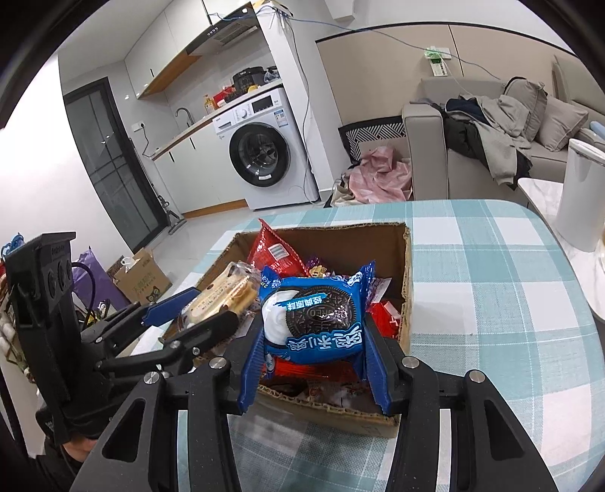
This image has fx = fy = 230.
- which nearer the teal checked tablecloth at (492,284) or the spot at pixel (457,342): The spot at pixel (457,342)
- blue Oreo pack (x, y): (316,318)
- cardboard box (x, y): (407,246)
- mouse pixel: Can't see any mouse
